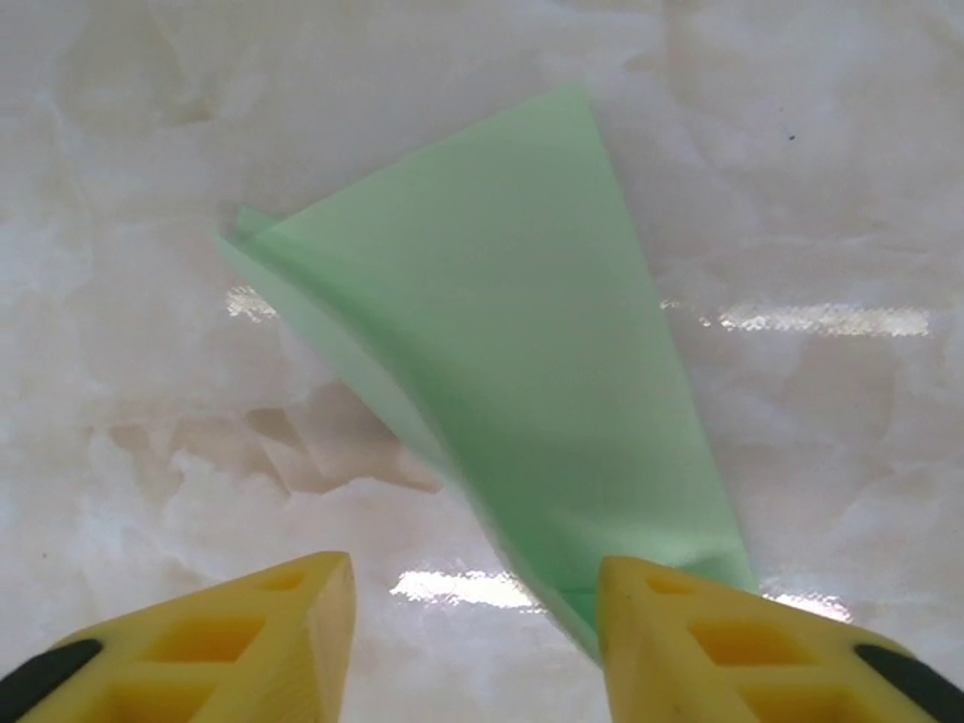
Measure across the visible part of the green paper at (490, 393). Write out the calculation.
Physical size ≈ 11.5 cm
Edges: (400, 162), (591, 651)
Size in pixels = √((591 - 400)² + (651 - 162)²) = 525 px
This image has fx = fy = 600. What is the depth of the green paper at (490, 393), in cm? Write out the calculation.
Distance = focal length × physical size / size in pixels = 600 × 11.5 / 525 = 13.1 cm
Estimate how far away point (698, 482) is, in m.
0.123
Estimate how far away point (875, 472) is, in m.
0.120
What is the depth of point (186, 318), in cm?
13.4
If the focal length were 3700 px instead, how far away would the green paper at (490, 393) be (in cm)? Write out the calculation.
Distance = focal length × physical size / size in pixels = 3700 × 11.5 / 525 = 81.0 cm
